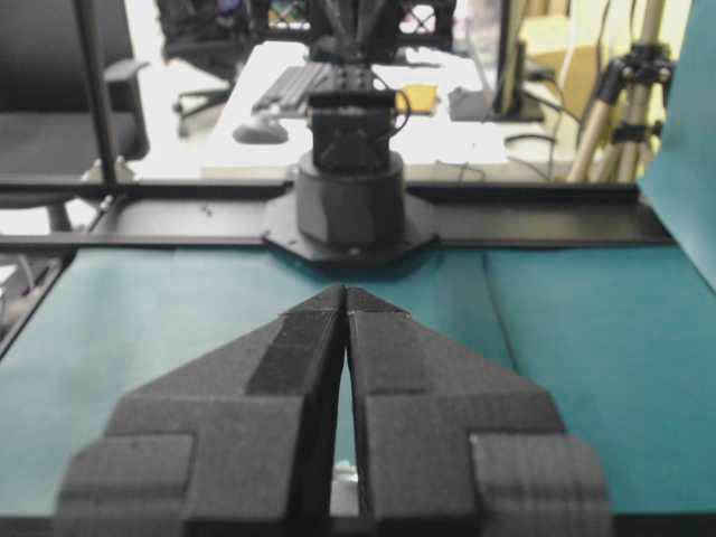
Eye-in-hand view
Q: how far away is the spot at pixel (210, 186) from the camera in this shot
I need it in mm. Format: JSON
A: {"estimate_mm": 949}
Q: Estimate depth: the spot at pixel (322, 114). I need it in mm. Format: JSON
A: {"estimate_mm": 726}
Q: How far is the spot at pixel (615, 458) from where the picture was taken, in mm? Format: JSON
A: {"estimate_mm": 552}
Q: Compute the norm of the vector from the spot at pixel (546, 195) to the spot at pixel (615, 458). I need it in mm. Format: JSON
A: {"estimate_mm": 483}
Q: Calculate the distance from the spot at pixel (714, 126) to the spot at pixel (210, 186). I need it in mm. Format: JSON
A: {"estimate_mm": 594}
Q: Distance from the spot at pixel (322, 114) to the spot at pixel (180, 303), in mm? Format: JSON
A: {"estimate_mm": 236}
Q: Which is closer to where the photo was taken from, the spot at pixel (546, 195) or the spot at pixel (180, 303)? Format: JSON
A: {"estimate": "spot at pixel (180, 303)"}
